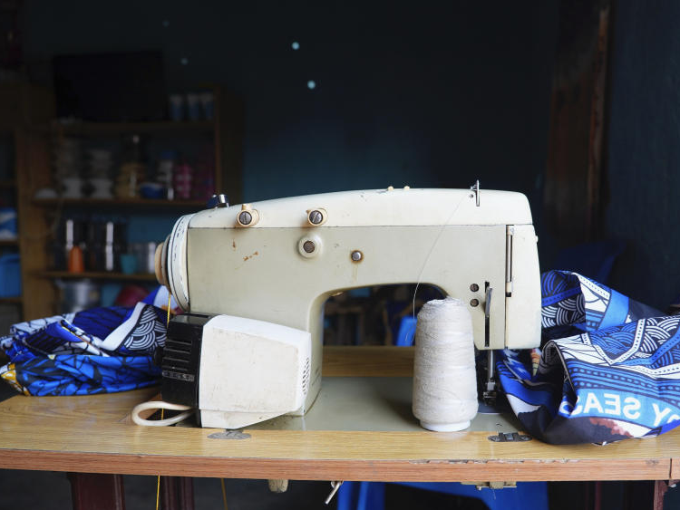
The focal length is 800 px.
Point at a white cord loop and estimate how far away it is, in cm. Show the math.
Pixel: (160, 406)
Edges: (131, 414), (193, 412)
Apparent size = √((193 − 131)² + (414 − 412)²) = 62 px
Actual size ≈ 6.6 cm
Depth = focal length × actual size / apparent size = 800 × 6.6 / 62 = 85.2 cm
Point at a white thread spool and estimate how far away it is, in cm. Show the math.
Pixel: (444, 367)
Edges: (443, 300), (445, 430)
Apparent size = √((445 − 443)² + (430 − 300)²) = 130 px
Actual size ≈ 13.1 cm
Depth = focal length × actual size / apparent size = 800 × 13.1 / 130 = 80.6 cm
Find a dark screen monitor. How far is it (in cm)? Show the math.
Pixel: (111, 86)
Edges: (54, 84), (166, 89)
Apparent size = √((166 − 54)² + (89 − 84)²) = 112 px
Actual size ≈ 40.1 cm
Depth = focal length × actual size / apparent size = 800 × 40.1 / 112 = 286.4 cm
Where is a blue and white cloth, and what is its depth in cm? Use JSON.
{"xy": [622, 365], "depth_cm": 80.7}
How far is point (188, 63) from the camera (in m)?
3.021
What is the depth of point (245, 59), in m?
2.988
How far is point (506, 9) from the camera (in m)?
2.835
